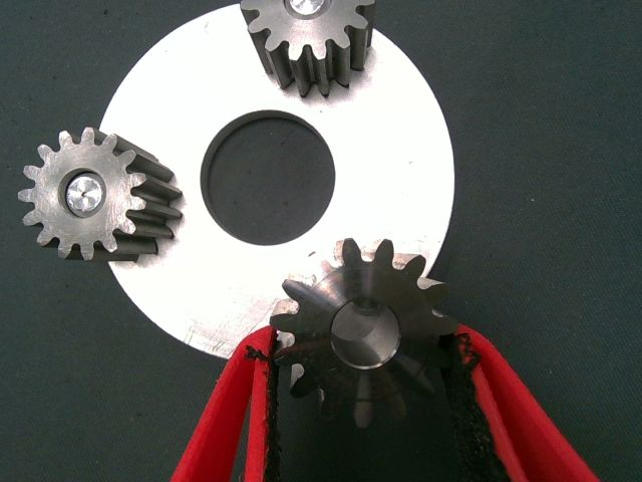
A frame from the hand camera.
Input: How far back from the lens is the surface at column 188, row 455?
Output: About 6.3 cm.
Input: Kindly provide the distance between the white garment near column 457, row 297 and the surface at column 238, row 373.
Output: I can't see the white garment here.
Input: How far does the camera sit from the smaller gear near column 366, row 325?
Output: Depth: 9.0 cm.
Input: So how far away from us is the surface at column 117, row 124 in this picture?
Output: It's roughly 15.1 cm from the lens.
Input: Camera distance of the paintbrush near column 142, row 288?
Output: I don't see a paintbrush.
